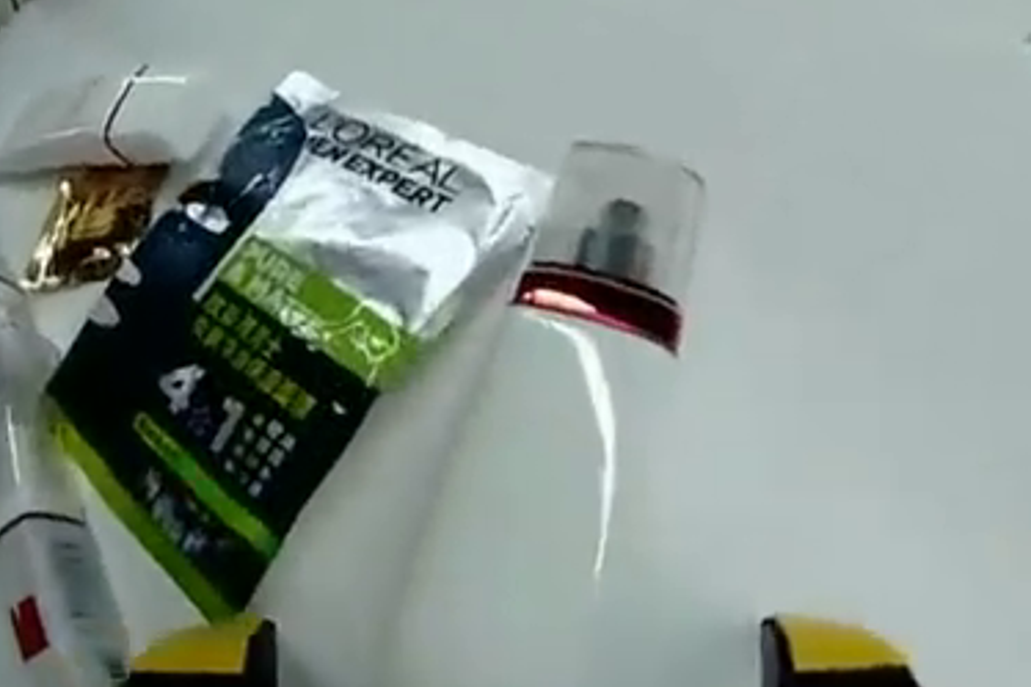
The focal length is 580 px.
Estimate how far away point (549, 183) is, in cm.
17.0
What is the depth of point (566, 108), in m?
0.182
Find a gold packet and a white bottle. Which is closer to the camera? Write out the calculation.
Gold packet: pixel (100, 216), depth: about 17.7 cm
White bottle: pixel (486, 652), depth: about 9.1 cm
Compare the depths: 9.1 < 17.7
Closer: white bottle
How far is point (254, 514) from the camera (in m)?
0.135
